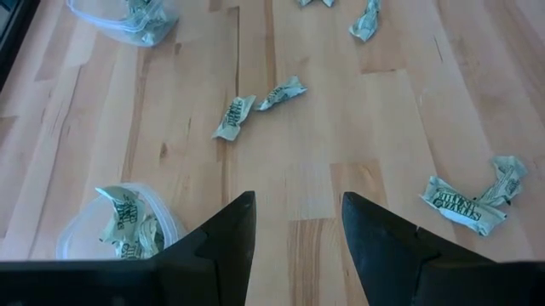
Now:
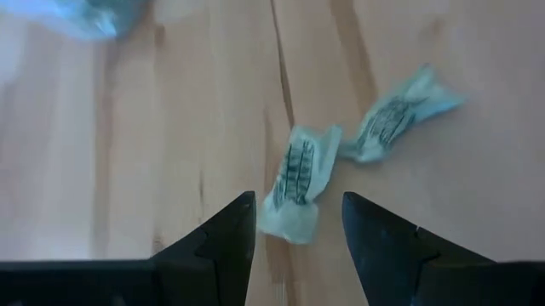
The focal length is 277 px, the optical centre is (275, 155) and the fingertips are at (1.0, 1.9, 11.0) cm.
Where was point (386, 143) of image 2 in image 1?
[270, 101]
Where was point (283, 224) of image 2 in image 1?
[224, 133]
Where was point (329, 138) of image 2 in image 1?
[249, 99]
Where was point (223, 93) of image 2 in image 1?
[206, 78]
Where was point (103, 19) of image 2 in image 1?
[147, 37]
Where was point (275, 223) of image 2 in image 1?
[221, 133]
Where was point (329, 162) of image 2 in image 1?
[247, 109]
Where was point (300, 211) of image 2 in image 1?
[232, 128]
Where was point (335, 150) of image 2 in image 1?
[250, 104]
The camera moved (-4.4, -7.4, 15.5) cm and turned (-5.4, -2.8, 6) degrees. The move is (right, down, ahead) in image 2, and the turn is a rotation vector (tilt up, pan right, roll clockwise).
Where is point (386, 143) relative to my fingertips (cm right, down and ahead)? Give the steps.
In image 1: (270, 101)
Lens distortion: small
Without the rotation = (270, 101) rotated by (5.4, 2.8, -6) degrees = (276, 73)
Disparity in x = 276 - 386 = -110 px
Pixels from centre = 276 - 275 = 1 px
Depth = (focal length × move right - pixels from centre × move ahead) / disparity = (277 × (-4.4) - 1 × 15.5) / (-110) = (-1218.8 - 15.5) / (-110) = -1234.3 / (-110) = 11.2 cm
Right of the camera = (x - centre x) × depth / focal length = (386 - 275) × 11.2 / 277 = 4.5 cm
Down from the camera = (y - centre y) × depth / focal length = (143 - 155) × 11.2 / 277 = -0.5 cm
Offset = (right, down, depth) - fingertips = (4.5, -0.5, 11.2) - (1.0, 1.9, 11.0) = (3.5, -2.4, 0.2) cm
Between the fingers? no
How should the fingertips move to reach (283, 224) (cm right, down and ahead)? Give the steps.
In image 1: (224, 133)
Lens distortion: small
Without the rotation = (224, 133) rotated by (5.4, 2.8, -6) degrees = (234, 112)
Disparity in y = 112 - 224 = -112 px
Pixels from centre = 112 - 155 = -43 px
Depth = (focal length × move down - pixels from centre × move ahead) / disparity = (277 × (-7.4) - (-43) × 15.5) / (-112) = (-2049.8 - (-666.5)) / (-112) = -1383.3 / (-112) = 12.4 cm
Right of the camera = (x - centre x) × depth / focal length = (283 - 275) × 12.4 / 277 = 0.4 cm
Down from the camera = (y - centre y) × depth / focal length = (224 - 155) × 12.4 / 277 = 3.1 cm
Offset = (right, down, depth) - fingertips = (0.4, 3.1, 12.4) - (1.0, 1.9, 11.0) = (-0.6, 1.2, 1.4) cm
Between the fingers? maybe
